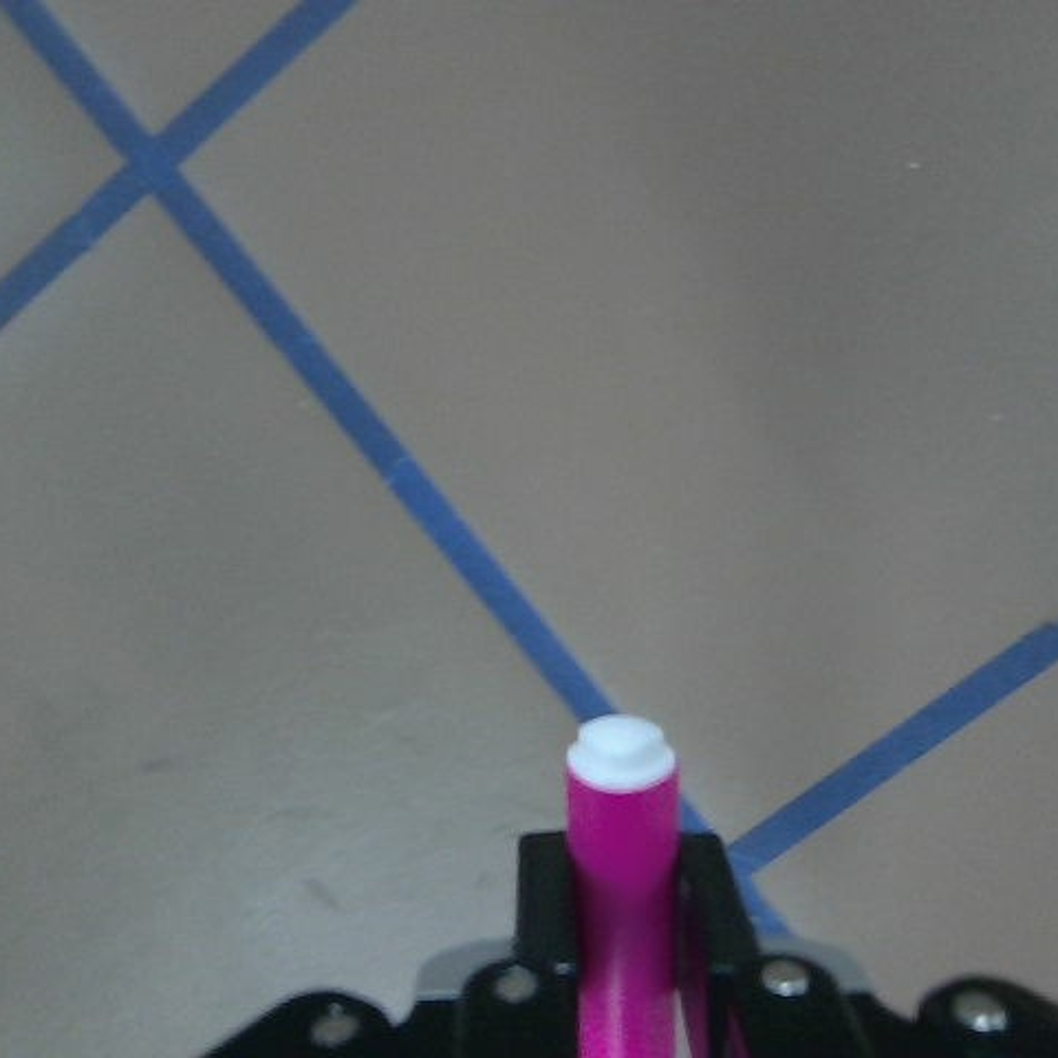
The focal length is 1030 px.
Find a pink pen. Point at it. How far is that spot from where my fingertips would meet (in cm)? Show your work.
Where the fingertips would meet: pixel (619, 898), depth ≈ 16.0 cm
Pink pen: pixel (620, 759), depth ≈ 14.1 cm
Ahead = object depth - fingertip depth = 14.1 - 16.0 = -1.9 cm
Right of the fingertips ≈ -0.1 cm
Down from the fingertips ≈ -2.6 cm
Total distance = √(ahead² + right² + down²) = √((-1.9)² + (-0.1)² + (-2.6)²) = 3.2 cm
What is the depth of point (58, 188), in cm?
27.2
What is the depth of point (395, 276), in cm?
26.3
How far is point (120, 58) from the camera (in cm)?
26.6
